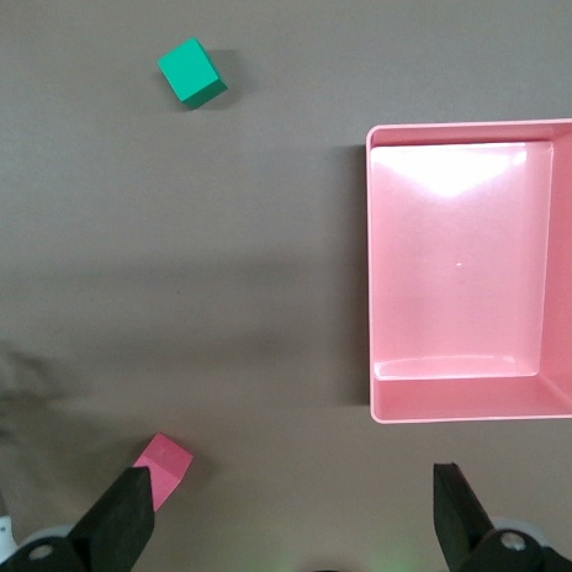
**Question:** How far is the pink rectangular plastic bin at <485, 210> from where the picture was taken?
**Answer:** 57.9 centimeters.

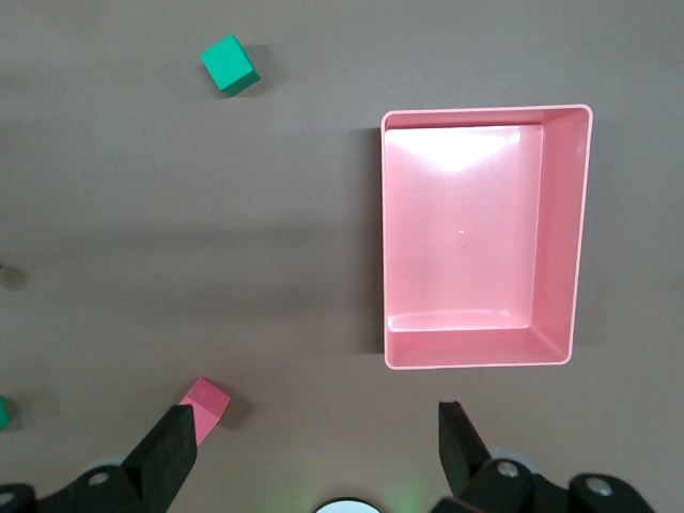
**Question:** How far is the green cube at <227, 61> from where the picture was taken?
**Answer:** 50.2 centimeters.

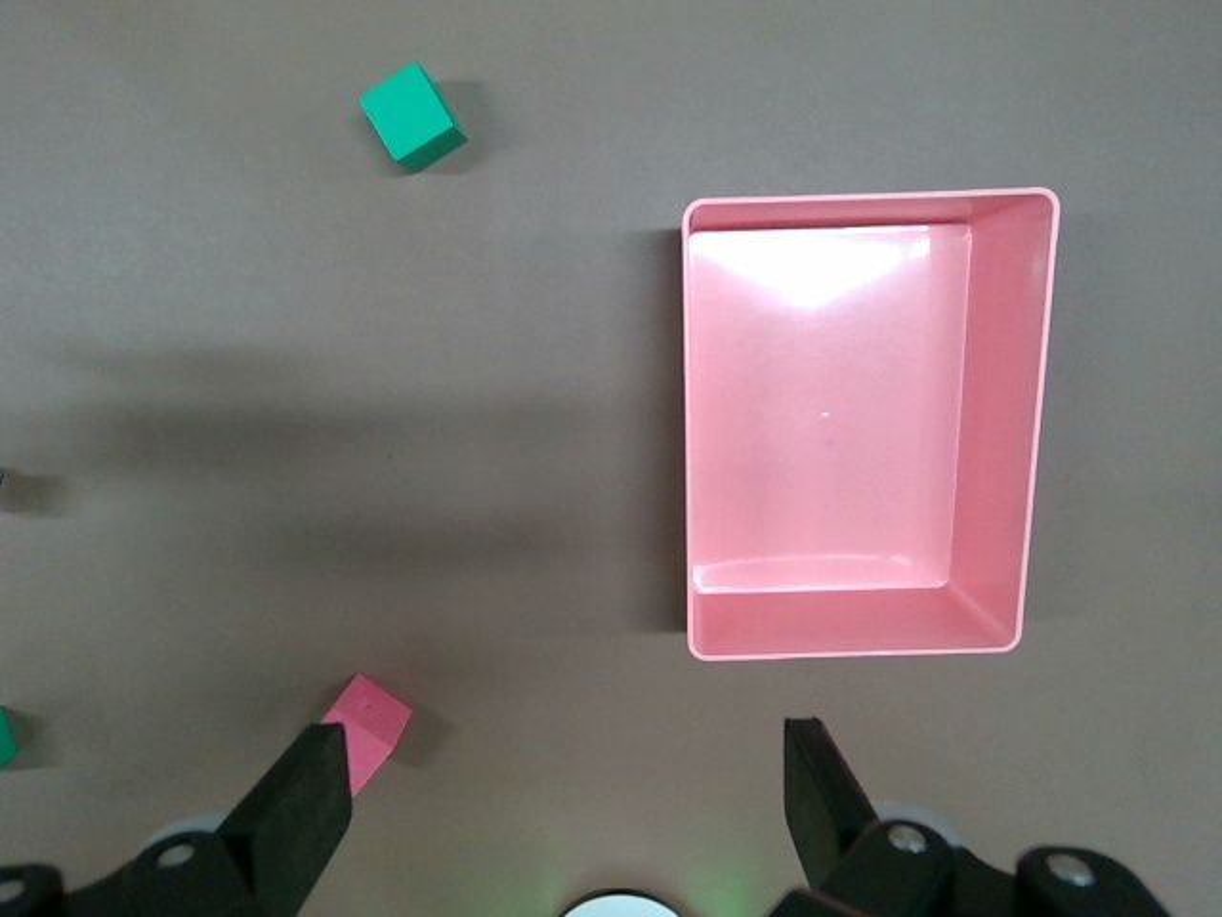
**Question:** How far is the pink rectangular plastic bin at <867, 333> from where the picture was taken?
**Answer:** 58.0 centimeters.

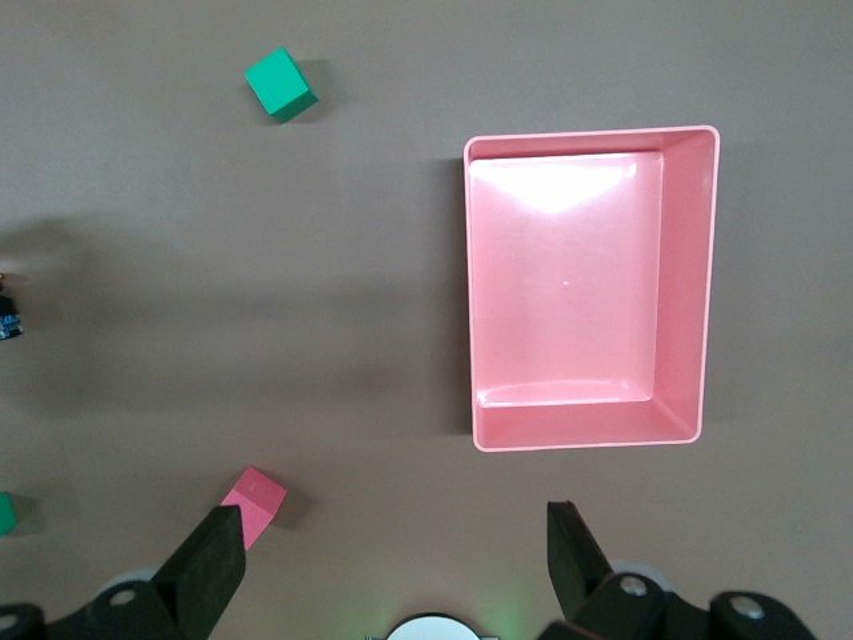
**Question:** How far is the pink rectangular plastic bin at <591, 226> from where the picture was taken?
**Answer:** 59.2 centimeters.

